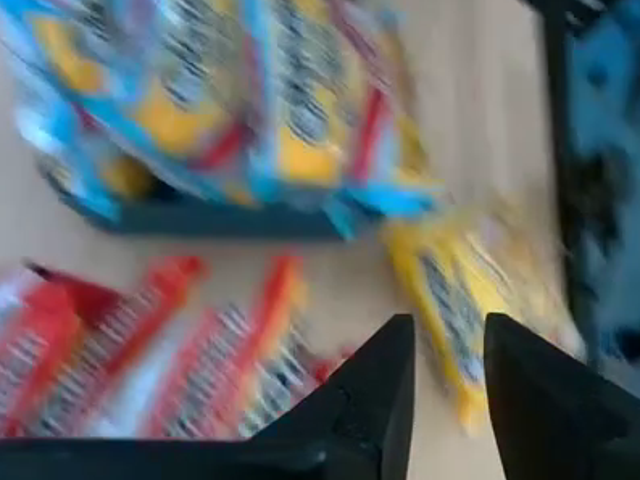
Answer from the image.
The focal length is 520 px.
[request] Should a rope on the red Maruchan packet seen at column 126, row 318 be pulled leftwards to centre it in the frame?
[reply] No.
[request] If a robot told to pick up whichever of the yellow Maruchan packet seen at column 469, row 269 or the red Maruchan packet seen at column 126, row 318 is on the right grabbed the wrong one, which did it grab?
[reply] The red Maruchan packet.
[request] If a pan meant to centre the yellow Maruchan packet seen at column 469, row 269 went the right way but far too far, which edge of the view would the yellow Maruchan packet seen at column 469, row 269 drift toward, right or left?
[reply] Left.
